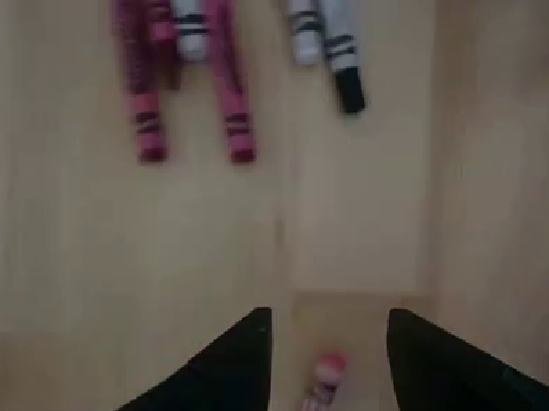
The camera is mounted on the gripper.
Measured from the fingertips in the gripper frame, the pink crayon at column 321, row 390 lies 0.1 inches left, 1.2 inches down and 0.7 inches forward.
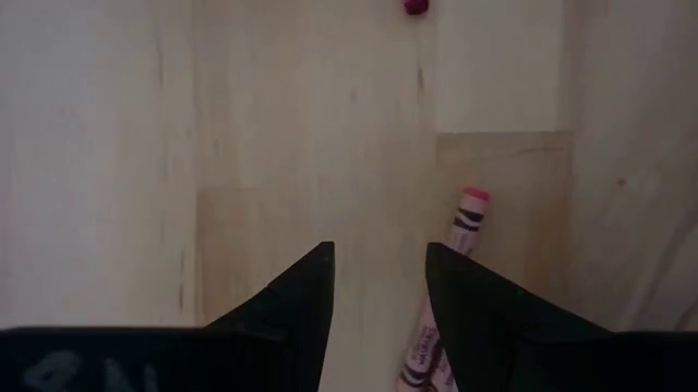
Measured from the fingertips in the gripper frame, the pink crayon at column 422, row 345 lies 0.6 inches right, 1.5 inches down and 0.2 inches forward.
